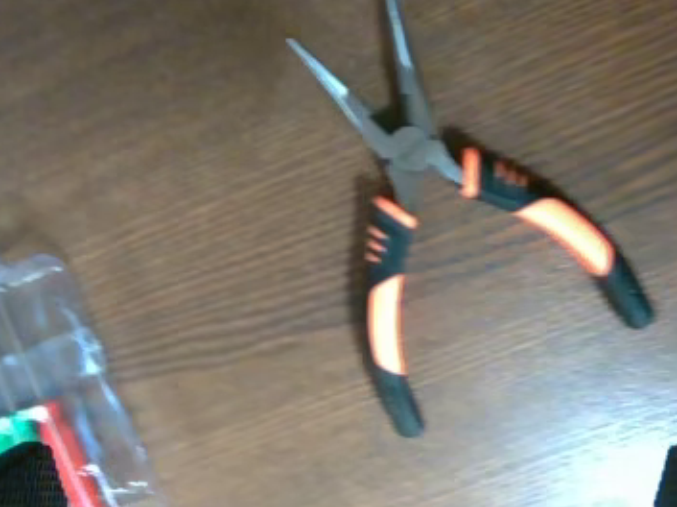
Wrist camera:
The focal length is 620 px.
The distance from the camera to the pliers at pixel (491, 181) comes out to 0.220 m.
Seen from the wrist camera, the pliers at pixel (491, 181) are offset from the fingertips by 0.047 m to the right.
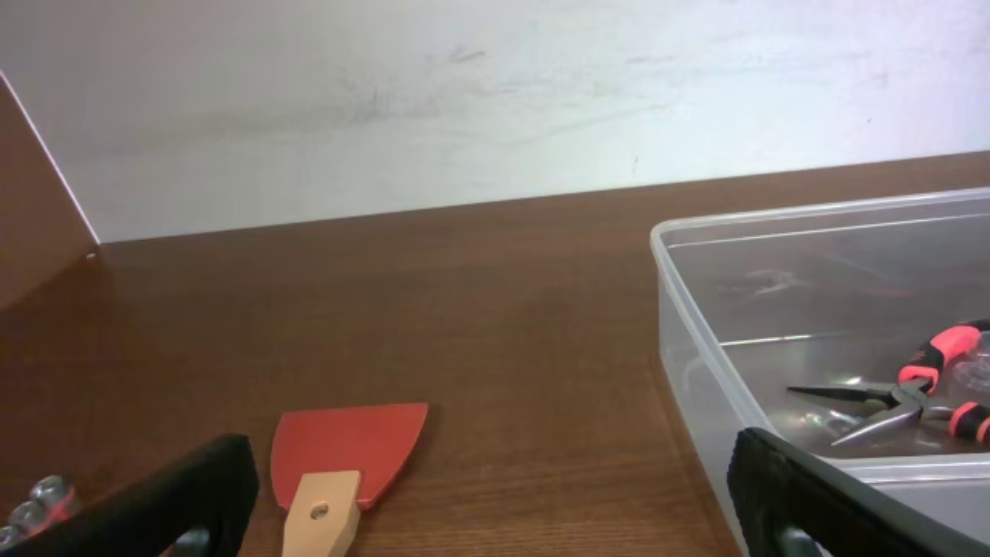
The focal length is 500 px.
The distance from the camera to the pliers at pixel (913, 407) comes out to 0.275 m.
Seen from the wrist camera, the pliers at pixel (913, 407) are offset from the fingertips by 0.232 m to the right.
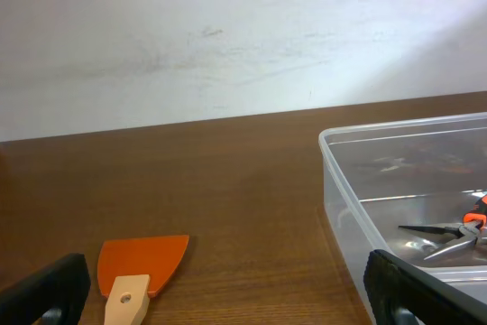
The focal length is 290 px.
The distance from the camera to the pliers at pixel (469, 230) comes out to 0.283 m.
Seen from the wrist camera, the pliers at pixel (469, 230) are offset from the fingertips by 0.235 m to the right.
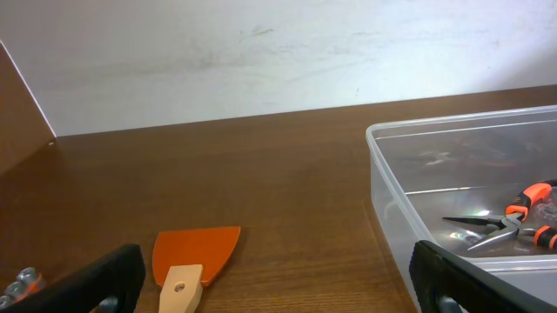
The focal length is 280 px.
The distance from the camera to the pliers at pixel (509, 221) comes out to 0.283 m.
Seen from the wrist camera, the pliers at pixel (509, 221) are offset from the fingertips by 0.234 m to the right.
